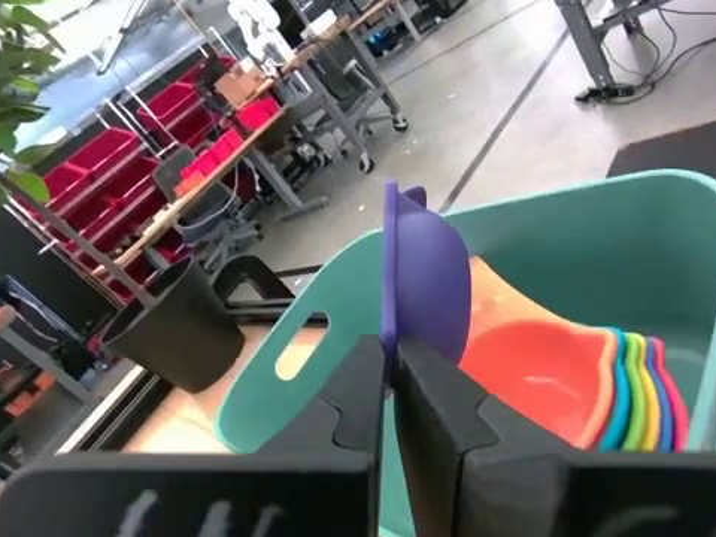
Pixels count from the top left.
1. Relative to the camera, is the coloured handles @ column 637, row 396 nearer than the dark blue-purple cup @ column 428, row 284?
No
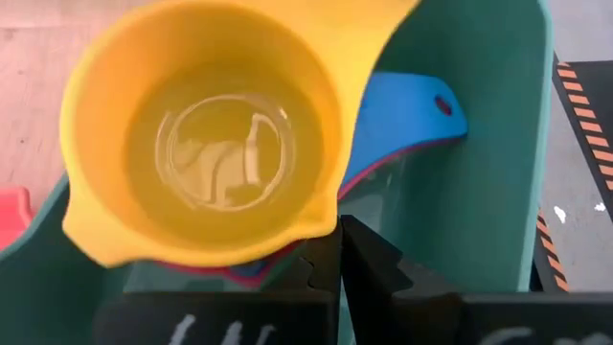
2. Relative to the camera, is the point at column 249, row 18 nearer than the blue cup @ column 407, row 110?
Yes
